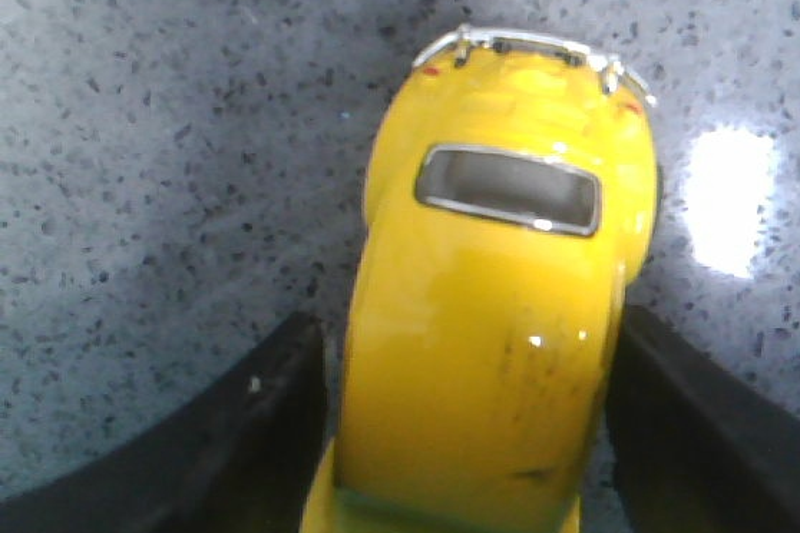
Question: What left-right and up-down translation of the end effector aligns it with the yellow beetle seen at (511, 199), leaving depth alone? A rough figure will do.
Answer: 0.01 meters right / 0.04 meters up

